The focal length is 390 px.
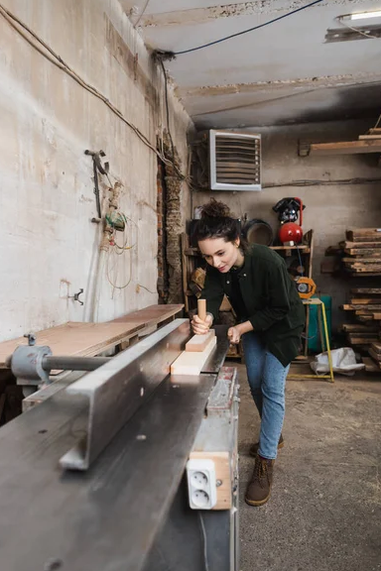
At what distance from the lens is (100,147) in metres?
2.53

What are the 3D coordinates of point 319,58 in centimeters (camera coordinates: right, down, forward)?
(123, -215, 364)

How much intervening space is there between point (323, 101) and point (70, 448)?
194 inches

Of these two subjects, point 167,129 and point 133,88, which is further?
point 167,129

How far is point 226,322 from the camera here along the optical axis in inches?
176

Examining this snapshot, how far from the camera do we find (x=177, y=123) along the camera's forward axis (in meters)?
4.57

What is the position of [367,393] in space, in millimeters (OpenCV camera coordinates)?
(1610, 978, 3494)

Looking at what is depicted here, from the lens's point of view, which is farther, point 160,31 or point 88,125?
point 160,31

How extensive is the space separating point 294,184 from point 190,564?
16.4 ft

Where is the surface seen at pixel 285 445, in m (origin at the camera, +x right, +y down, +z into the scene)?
(0.62, 1.05, 2.52)

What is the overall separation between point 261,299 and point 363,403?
1.87 metres

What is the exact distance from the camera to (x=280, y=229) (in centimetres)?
476

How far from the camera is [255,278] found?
1.94 metres

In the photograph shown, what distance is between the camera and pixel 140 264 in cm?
341

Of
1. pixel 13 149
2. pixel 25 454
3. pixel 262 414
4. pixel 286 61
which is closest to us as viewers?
pixel 25 454

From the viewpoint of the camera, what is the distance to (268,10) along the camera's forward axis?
9.60 ft

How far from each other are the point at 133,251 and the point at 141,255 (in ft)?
0.73

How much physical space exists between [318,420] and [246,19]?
10.4 ft

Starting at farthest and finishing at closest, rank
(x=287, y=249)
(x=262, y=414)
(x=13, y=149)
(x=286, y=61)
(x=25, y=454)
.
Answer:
(x=287, y=249) > (x=286, y=61) > (x=262, y=414) > (x=13, y=149) > (x=25, y=454)

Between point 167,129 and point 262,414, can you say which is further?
point 167,129

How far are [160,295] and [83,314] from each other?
177 cm

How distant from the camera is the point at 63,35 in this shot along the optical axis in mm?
2070

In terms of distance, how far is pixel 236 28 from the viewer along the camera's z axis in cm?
314
